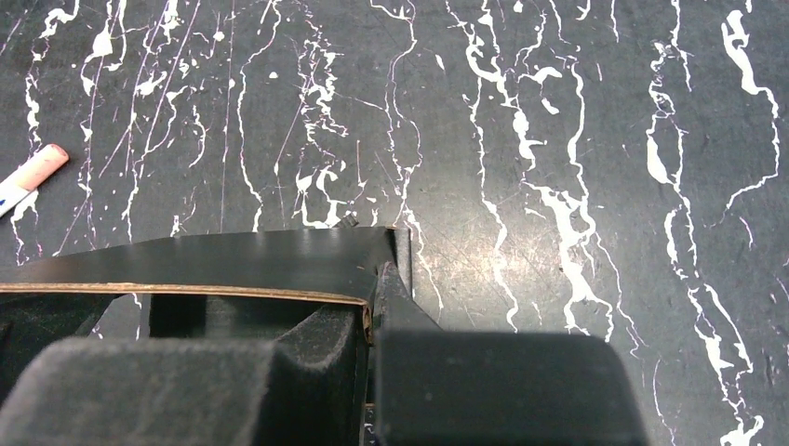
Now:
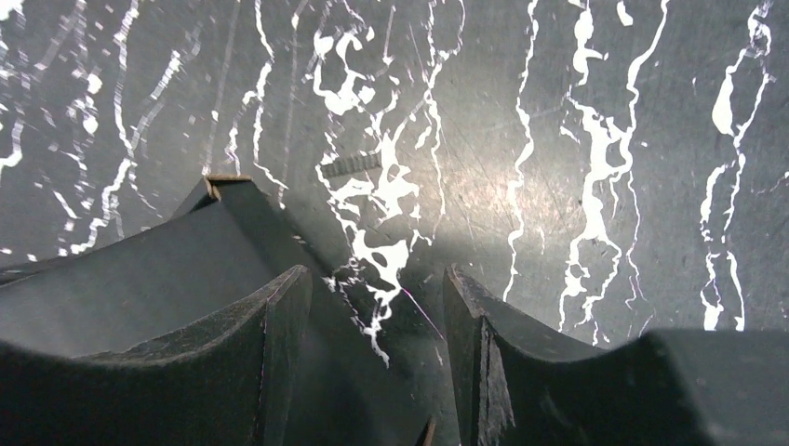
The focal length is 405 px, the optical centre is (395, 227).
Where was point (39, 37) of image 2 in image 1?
[54, 228]
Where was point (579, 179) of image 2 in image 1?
[554, 250]
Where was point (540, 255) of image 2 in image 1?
[539, 326]
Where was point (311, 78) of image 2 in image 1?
[298, 213]
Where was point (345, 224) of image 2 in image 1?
hidden
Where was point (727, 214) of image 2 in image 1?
[691, 250]
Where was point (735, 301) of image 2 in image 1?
[729, 328]
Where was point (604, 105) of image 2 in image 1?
[556, 182]
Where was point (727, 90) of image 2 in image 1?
[653, 148]
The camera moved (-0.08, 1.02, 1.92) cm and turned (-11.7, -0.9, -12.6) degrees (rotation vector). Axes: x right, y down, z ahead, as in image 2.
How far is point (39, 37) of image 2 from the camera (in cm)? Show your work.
Match in image 1: (54, 228)
Lens distortion: small
With the camera's turn undone = (54, 228) rotated by (11.7, 0.9, 12.6) degrees = (69, 69)
Disparity in y = 69 − 37 = 32 px
Pixels from centre = 69 − 227 = -158 px
Depth = (focal length × move down − pixels from centre × move ahead) ÷ disparity = (405 × 1.02 − (-158) × 1.92) ÷ 32 = (413.1 − (-303.36)) ÷ 32 = 716.46 ÷ 32 = 22.4 cm
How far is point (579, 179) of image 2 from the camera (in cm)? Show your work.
Match in image 1: (554, 250)
Lens distortion: small
With the camera's turn undone = (554, 250) rotated by (11.7, 0.9, 12.6) degrees = (562, 203)
Disparity in y = 203 − 179 = 24 px
Pixels from centre = 203 − 227 = -24 px
Depth = (focal length × move down − pixels from centre × move ahead) ÷ disparity = (405 × 1.02 − (-24) × 1.92) ÷ 24 = (413.1 − (-46.08)) ÷ 24 = 459.18 ÷ 24 = 19.1 cm
